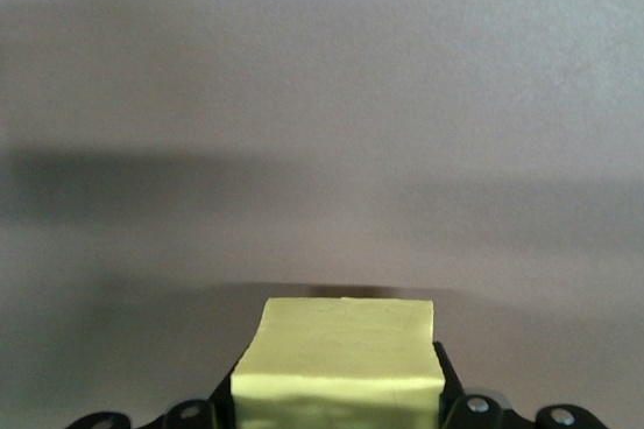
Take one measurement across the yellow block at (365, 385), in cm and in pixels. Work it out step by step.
True size ≈ 5.7 cm
Opposite edges: (232, 385), (443, 385)
Apparent size = 443 − 232 = 211 px
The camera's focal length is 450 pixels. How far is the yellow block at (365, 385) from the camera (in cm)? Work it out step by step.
Depth = focal length × true size / apparent size = 450 × 5.7 / 211 = 12.2 cm
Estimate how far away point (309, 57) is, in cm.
18.8
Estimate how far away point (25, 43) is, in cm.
18.7
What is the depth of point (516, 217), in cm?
20.0
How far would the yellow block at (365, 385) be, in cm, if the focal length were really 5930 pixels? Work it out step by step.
Depth = focal length × true size / apparent size = 5930 × 5.7 / 211 = 160.2 cm
